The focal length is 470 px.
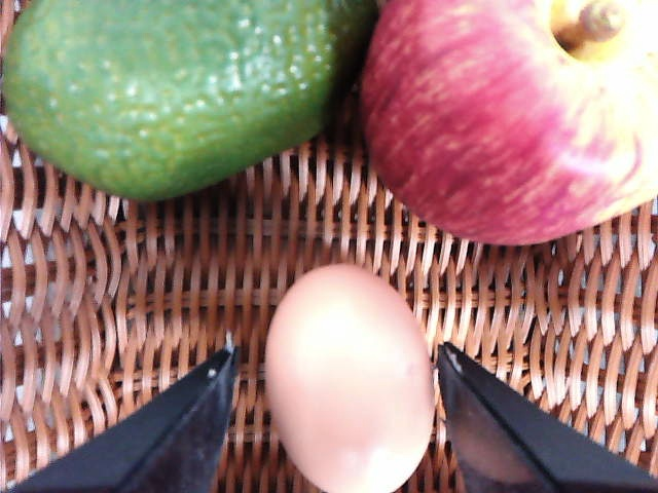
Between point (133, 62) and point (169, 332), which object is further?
point (169, 332)

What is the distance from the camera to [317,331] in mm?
110

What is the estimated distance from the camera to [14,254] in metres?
0.110

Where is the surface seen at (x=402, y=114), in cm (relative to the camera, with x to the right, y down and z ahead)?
(1.1, -2.4, 8.5)

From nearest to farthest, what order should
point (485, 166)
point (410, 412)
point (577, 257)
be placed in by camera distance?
1. point (485, 166)
2. point (410, 412)
3. point (577, 257)

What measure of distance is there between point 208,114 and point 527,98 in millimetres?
58

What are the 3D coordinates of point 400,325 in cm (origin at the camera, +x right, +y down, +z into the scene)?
(1.4, 1.9, 11.3)

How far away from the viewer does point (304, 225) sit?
0.141m

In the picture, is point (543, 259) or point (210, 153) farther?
point (543, 259)

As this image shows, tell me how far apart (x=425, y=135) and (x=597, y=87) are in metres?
0.027

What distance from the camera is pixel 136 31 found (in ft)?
0.266

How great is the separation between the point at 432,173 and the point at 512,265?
7.2 cm

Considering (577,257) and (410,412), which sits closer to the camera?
(410,412)

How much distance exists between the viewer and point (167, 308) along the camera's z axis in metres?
0.139

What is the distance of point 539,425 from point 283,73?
0.081m

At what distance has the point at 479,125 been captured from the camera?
7.6 cm

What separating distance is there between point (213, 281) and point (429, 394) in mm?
69

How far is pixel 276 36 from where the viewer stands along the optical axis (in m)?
0.088

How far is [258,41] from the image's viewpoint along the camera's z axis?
0.087m

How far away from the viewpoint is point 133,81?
0.275ft

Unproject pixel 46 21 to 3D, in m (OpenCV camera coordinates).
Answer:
(-0.052, -0.039, 0.082)

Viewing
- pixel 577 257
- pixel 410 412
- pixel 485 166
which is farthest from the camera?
pixel 577 257

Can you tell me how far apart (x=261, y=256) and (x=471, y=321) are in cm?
6.9
